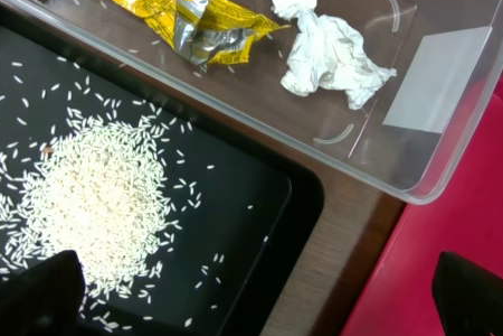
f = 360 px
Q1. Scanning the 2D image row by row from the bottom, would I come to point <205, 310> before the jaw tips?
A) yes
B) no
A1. A

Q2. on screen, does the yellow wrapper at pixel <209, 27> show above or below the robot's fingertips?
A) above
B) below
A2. A

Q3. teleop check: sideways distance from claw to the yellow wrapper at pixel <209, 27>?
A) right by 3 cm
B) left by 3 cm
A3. B

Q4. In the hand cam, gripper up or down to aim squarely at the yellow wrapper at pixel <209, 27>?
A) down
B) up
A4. B

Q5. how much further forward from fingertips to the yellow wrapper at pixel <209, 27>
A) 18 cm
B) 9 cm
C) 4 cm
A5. A

